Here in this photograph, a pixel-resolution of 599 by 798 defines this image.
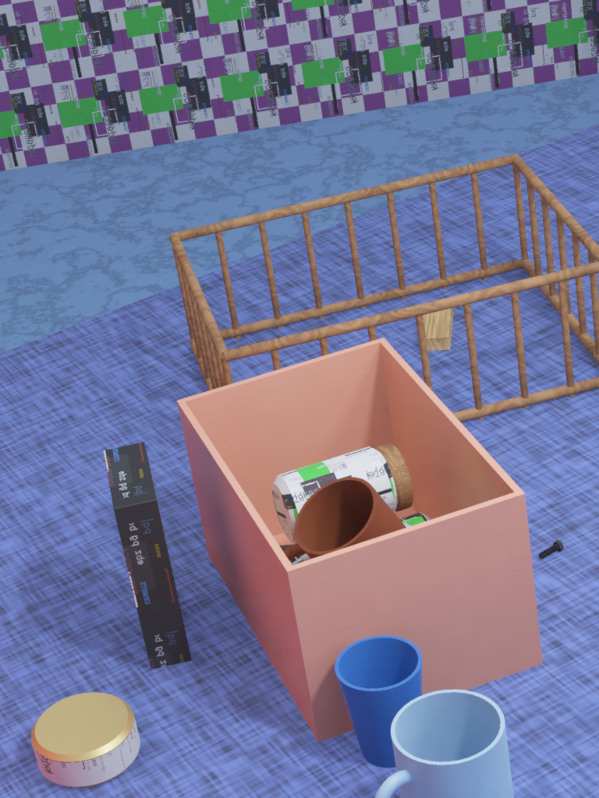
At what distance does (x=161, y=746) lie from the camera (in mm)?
1614

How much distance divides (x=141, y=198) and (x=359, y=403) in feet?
8.884

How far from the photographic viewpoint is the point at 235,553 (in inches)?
66.83

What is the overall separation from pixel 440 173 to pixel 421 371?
235 mm

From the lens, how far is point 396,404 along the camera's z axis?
180.3cm

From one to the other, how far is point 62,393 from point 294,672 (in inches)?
25.56

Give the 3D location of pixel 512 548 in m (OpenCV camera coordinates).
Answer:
(0.170, 0.119, 1.570)

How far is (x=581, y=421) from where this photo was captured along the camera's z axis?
194.8 cm

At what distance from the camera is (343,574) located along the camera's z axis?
1525 mm

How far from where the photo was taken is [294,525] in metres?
1.655

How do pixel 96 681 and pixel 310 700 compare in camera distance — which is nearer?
pixel 310 700

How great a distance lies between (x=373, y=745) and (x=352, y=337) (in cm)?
71.2

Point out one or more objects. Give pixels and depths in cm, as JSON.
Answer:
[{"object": "bolt", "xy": [551, 549], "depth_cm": 175.9}, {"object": "box", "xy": [147, 555], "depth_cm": 164.7}]

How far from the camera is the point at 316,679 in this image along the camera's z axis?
5.121ft

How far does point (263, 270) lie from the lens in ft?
7.670

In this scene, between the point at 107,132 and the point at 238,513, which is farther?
the point at 107,132

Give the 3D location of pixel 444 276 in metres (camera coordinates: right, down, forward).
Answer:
(0.164, -0.138, 2.223)

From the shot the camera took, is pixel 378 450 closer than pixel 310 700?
No
